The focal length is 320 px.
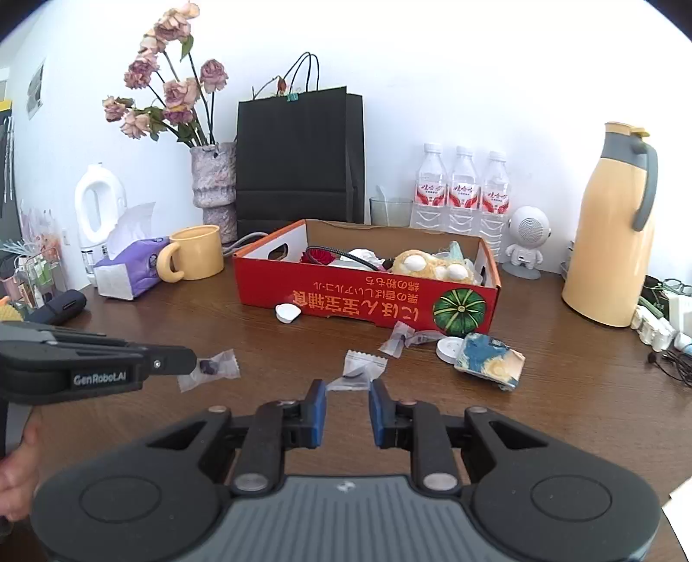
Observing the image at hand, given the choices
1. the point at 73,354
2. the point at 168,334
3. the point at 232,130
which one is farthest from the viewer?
the point at 232,130

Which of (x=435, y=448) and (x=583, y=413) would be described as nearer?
(x=435, y=448)

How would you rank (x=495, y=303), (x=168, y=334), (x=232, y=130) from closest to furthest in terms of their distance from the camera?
(x=495, y=303)
(x=168, y=334)
(x=232, y=130)

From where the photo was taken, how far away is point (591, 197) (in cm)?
36.0

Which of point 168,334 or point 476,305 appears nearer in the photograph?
point 476,305

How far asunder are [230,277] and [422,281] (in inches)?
12.99

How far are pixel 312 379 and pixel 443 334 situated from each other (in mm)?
151

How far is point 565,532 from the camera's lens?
0.035m

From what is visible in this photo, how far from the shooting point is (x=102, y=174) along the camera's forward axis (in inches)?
16.98

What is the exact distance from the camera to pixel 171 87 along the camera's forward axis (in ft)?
1.454

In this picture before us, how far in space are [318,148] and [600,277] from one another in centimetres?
51.8

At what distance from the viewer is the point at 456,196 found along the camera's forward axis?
1.767ft

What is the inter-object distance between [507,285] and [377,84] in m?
0.467

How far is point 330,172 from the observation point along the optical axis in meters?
0.540

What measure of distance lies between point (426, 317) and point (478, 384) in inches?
3.88

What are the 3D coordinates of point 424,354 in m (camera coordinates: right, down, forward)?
(0.081, 0.045, 0.330)

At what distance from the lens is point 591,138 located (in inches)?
16.86

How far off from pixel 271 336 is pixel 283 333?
14mm

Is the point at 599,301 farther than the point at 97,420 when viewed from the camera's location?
Yes

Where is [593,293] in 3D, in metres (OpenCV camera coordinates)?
(0.369, -0.028, 0.378)

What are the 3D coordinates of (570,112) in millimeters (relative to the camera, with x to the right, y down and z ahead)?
(436, -389, 423)

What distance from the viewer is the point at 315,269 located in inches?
14.35

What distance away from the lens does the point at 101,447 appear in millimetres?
197
